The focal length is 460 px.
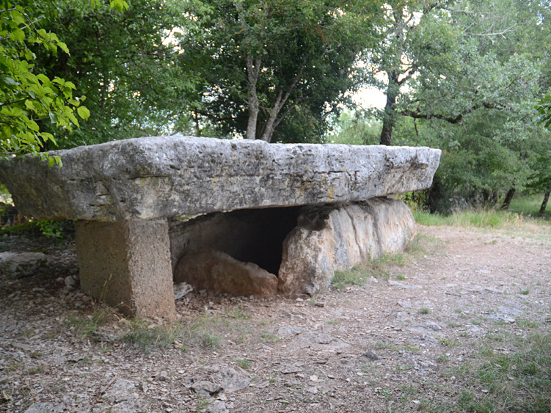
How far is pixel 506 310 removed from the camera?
460cm

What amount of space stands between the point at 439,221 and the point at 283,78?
4748 millimetres

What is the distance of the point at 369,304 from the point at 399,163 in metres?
2.17

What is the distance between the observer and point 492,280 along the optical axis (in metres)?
5.81

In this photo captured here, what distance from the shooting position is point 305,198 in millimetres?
4925

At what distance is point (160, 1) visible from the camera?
6471 millimetres

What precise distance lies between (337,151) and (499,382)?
2872 millimetres

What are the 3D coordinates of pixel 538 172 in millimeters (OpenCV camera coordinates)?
(7436, -956, 13139)

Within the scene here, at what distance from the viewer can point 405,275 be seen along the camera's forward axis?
605 centimetres

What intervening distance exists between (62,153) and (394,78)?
1034 cm

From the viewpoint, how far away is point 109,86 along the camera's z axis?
689 cm

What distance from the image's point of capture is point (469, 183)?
41.2 feet

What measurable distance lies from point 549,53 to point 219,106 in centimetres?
1059

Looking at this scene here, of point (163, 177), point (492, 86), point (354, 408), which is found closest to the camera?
point (354, 408)

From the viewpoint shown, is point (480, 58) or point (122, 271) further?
point (480, 58)

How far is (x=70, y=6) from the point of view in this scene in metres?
5.06

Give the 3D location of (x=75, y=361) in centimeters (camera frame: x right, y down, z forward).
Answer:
(-143, 111, 324)

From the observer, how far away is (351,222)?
606cm

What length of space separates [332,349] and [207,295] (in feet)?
6.34

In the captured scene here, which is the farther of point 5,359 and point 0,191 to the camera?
point 0,191

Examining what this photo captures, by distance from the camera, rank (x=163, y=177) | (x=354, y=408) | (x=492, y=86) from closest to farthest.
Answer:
(x=354, y=408) → (x=163, y=177) → (x=492, y=86)

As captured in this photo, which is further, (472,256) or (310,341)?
(472,256)

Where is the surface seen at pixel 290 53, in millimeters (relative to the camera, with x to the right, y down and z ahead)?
(317, -3171, 9490)
